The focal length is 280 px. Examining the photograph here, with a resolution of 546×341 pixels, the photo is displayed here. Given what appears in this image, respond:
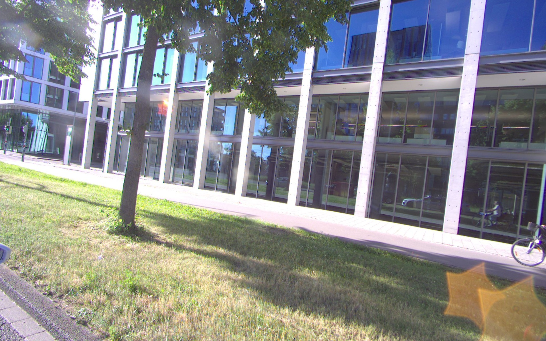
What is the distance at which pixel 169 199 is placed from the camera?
41.7 ft

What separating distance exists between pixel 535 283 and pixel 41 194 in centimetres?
1296

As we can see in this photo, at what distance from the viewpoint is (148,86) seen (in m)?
5.39

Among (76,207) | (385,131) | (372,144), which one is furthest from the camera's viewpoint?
(385,131)

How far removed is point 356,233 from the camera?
30.7ft

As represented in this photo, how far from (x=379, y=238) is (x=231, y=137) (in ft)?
45.7

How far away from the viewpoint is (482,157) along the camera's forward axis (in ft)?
41.8

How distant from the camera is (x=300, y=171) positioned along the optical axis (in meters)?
15.5

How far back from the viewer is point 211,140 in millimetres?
21332

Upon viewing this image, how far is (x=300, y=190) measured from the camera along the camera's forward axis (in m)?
15.7

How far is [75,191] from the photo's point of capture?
10302mm

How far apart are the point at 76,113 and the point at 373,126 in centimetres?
4643

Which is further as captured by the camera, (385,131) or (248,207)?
(385,131)

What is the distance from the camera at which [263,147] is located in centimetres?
1914

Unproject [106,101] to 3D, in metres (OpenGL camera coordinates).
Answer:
(-16.64, 7.37, -27.90)

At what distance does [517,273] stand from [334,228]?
486 cm

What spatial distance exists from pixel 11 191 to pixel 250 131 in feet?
38.0

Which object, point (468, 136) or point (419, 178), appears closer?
point (468, 136)

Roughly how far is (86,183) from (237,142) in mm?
9449

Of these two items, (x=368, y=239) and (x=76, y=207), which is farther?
(x=368, y=239)

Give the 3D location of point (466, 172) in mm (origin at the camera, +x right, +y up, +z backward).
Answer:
(7895, 221, -11546)

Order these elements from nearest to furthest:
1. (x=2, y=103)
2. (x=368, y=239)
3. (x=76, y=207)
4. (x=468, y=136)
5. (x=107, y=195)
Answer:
1. (x=76, y=207)
2. (x=368, y=239)
3. (x=107, y=195)
4. (x=468, y=136)
5. (x=2, y=103)

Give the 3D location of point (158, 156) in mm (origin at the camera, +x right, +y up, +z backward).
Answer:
(-10187, 1843, -24692)
